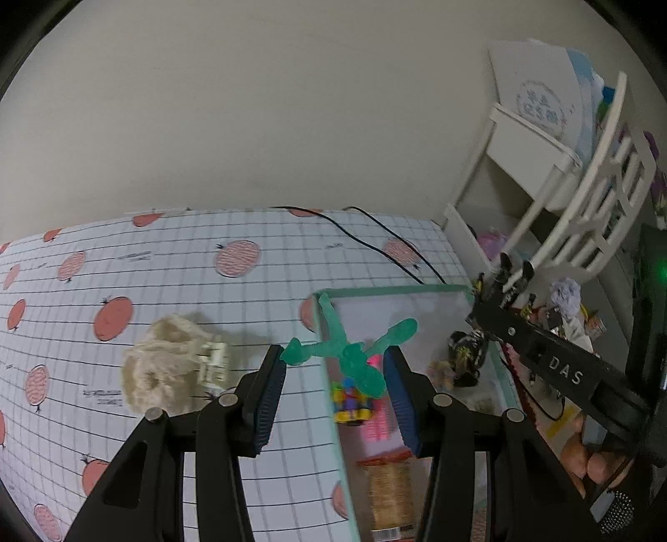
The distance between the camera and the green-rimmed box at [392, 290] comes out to thirty-three centimetres.
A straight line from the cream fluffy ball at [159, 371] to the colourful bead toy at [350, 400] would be nineteen centimetres long.
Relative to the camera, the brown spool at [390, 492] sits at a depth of eighteen centimetres.
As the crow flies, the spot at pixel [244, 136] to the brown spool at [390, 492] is fifty-three centimetres.
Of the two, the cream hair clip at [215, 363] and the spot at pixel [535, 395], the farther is the spot at pixel [535, 395].
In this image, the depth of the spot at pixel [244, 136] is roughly thirty-seven centimetres.
